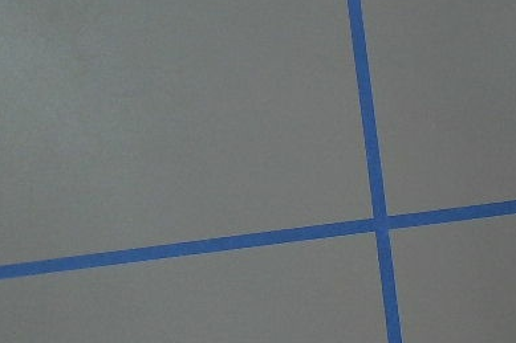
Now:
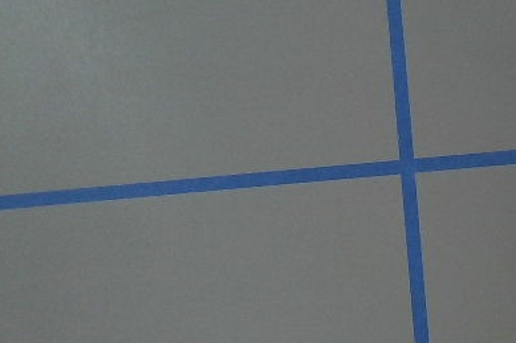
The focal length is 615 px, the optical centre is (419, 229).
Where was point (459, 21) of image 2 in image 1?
[425, 86]
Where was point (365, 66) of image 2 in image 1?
[338, 131]
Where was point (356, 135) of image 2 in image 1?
[331, 196]
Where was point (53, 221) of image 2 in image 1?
[48, 289]
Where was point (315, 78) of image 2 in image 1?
[291, 144]
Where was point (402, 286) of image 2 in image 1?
[380, 338]
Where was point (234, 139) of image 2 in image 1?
[216, 205]
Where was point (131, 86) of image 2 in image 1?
[119, 159]
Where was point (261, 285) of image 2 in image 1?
[246, 342]
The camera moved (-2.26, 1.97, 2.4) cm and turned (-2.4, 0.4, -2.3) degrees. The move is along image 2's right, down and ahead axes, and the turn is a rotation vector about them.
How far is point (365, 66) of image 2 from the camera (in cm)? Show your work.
Same point in image 1: (338, 131)
Lens distortion: small
Without the rotation = (338, 131) rotated by (2.4, -0.4, 2.3) degrees = (338, 101)
Shift in y = 101 - 66 = 35 px
Pixels from centre = 101 - 229 = -128 px
Depth = (focal length · move down - pixels from centre · move ahead) / shift = (615 · 1.97 - (-128) · 2.4) / 35 = (1211.55 - (-307.2)) / 35 = 1518.75 / 35 = 43.4 cm
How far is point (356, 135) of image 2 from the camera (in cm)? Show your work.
Same point in image 1: (331, 196)
Lens distortion: small
Without the rotation = (331, 196) rotated by (2.4, -0.4, 2.3) degrees = (328, 166)
Shift in y = 166 - 135 = 31 px
Pixels from centre = 166 - 229 = -63 px
Depth = (focal length · move down - pixels from centre · move ahead) / shift = (615 · 1.97 - (-63) · 2.4) / 31 = (1211.55 - (-151.2)) / 31 = 1362.75 / 31 = 44.0 cm
